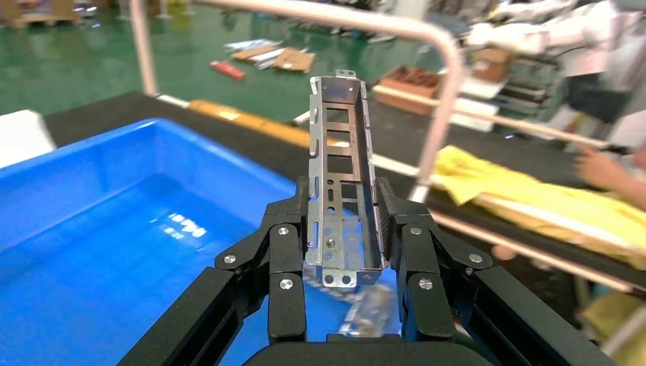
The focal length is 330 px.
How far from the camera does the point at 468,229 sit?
0.88 metres

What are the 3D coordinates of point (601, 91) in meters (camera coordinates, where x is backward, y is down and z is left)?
(-1.413, -0.412, -1.195)

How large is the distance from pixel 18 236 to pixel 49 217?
2.8 centimetres

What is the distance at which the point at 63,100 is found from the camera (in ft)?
10.41

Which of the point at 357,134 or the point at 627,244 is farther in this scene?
the point at 627,244

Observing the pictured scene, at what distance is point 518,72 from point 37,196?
4441 mm

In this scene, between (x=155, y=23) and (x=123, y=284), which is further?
(x=155, y=23)

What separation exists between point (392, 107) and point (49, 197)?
4.624ft

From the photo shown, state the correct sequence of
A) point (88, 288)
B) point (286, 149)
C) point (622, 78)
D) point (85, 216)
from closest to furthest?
point (88, 288)
point (85, 216)
point (286, 149)
point (622, 78)

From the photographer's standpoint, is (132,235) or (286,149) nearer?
(132,235)

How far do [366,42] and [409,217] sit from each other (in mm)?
7875

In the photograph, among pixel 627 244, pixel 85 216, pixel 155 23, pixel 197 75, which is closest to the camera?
pixel 85 216

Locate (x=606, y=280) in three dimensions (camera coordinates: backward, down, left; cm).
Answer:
(-77.2, 22.1, -66.6)

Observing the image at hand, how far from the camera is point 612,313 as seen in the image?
2.934ft

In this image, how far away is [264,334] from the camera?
0.956 ft

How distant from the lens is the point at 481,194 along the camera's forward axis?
86.6cm

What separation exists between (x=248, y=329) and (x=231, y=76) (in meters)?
4.57

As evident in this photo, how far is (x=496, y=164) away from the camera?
3.687 feet

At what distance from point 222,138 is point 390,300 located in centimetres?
42.9

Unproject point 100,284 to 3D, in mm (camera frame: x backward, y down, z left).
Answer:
(-293, 87, 199)

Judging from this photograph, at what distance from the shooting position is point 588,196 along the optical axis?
0.89 metres

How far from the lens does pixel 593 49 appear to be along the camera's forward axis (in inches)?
52.89

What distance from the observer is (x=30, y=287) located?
0.28 meters
